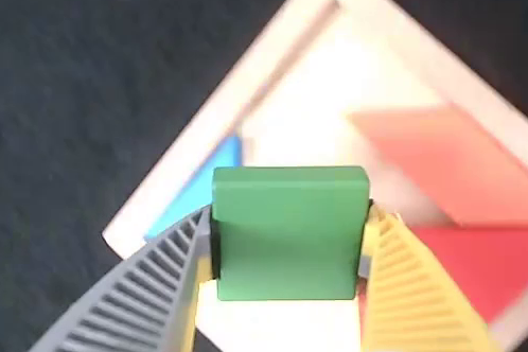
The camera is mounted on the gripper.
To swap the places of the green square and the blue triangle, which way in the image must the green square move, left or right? Left.
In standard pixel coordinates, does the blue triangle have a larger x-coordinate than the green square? No.
